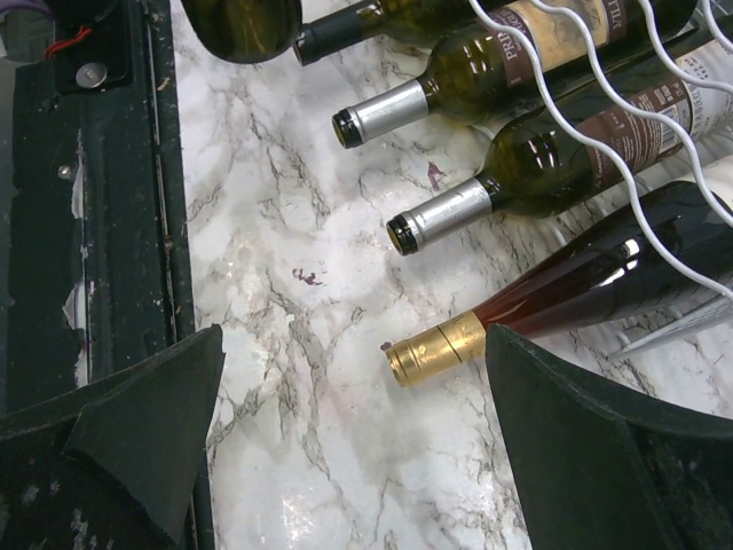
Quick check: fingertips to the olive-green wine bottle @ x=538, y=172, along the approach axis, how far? It's 16.1 cm.
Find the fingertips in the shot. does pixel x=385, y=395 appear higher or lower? Pixel x=385, y=395 is lower in the shot.
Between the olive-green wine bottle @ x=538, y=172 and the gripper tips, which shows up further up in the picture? The olive-green wine bottle @ x=538, y=172 is further up in the picture.
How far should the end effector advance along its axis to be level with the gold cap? It's 6.8 cm.
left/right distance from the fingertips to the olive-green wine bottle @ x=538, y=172 Around 11.8 cm right.
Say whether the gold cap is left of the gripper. no
